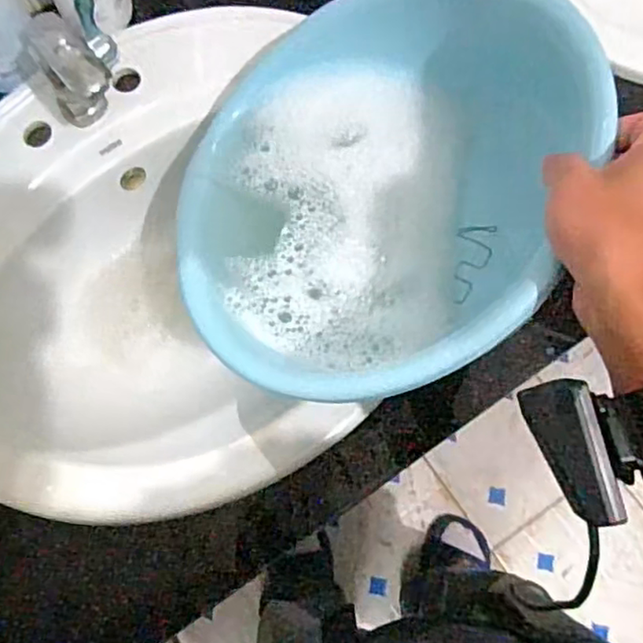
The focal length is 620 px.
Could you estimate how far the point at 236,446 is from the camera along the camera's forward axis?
1.730 feet

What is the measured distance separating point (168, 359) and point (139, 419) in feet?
0.23

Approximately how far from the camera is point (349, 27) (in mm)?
527

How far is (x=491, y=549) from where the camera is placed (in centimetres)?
124.9

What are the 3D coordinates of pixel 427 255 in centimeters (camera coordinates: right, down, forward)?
(8.6, -5.5, 52.1)

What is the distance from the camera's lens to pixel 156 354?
25.48 inches

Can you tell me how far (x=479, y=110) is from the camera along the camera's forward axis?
52.8cm

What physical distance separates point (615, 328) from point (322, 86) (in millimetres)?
343

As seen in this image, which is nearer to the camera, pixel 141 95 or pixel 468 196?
pixel 468 196

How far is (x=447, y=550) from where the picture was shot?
47.74 inches

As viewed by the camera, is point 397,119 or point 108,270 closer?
point 397,119

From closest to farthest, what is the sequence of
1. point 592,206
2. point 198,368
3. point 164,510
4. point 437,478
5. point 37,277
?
1. point 592,206
2. point 164,510
3. point 37,277
4. point 198,368
5. point 437,478

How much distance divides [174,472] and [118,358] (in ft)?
0.53

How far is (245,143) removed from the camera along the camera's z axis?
1.755 ft

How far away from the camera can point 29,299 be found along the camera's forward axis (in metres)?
0.58

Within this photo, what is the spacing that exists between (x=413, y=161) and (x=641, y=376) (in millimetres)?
290

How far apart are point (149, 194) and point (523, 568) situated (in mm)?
1033

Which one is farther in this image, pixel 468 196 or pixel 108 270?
pixel 108 270

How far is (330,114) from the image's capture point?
543 millimetres

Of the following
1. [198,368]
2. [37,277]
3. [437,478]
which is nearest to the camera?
[37,277]

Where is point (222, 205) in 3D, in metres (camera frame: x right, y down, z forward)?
(-0.084, -0.099, 0.520)

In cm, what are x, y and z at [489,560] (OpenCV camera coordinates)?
(31.3, 44.8, 122.6)

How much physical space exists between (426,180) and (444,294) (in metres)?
0.10
